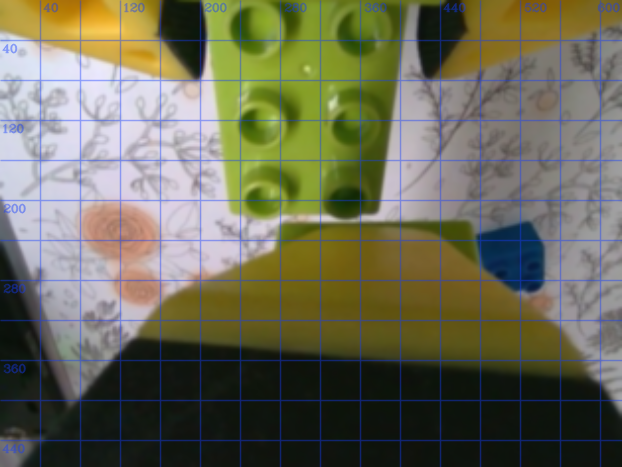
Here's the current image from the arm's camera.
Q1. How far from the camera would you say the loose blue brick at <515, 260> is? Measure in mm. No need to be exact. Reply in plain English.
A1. Seen from the camera, the loose blue brick at <515, 260> lies at a depth of 235mm.

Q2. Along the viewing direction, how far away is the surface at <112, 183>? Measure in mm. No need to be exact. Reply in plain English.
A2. From the lens, the surface at <112, 183> is about 218mm away.

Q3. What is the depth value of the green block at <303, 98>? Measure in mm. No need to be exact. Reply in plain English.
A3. The depth of the green block at <303, 98> is 79mm.

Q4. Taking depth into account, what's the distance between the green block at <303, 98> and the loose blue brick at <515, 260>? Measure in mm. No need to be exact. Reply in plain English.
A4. The estimated distance from the loose blue brick at <515, 260> to the green block at <303, 98> is 191mm.

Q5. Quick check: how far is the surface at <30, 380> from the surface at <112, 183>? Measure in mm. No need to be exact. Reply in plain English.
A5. The real-world distance between the surface at <30, 380> and the surface at <112, 183> is approximately 170mm.

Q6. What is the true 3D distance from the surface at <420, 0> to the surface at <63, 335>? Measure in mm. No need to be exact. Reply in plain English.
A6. The Euclidean distance from the surface at <420, 0> to the surface at <63, 335> measures 298mm.

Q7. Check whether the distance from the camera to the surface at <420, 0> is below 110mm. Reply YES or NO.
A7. YES.

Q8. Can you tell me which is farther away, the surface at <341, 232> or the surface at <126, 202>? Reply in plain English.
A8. Given the surface at <341, 232> and the surface at <126, 202>, the farther one from the lens is the surface at <126, 202>.

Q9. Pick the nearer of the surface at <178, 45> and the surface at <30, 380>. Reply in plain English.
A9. Between the surface at <178, 45> and the surface at <30, 380>, the one that comes first in depth is the surface at <178, 45>.

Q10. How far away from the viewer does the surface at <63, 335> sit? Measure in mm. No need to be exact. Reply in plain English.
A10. The camera is separated from the surface at <63, 335> by 291mm.

